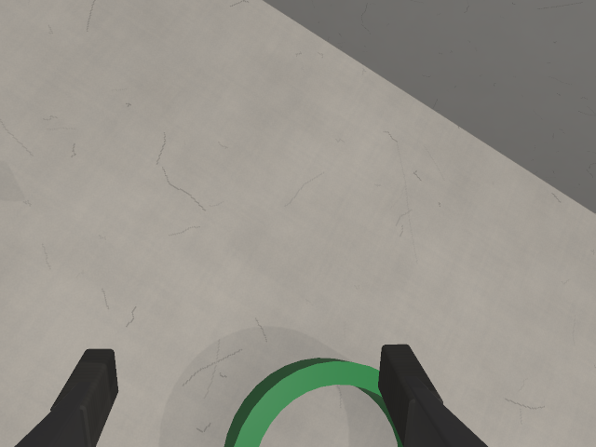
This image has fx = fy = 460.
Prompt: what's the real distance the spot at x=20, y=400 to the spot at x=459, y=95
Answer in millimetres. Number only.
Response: 678

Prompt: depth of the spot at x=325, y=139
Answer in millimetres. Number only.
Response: 250

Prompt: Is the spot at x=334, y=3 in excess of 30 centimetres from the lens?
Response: Yes

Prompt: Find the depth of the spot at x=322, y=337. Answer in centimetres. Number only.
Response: 22.6

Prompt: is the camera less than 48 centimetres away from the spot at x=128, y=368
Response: Yes

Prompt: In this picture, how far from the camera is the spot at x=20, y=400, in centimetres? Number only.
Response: 18.5

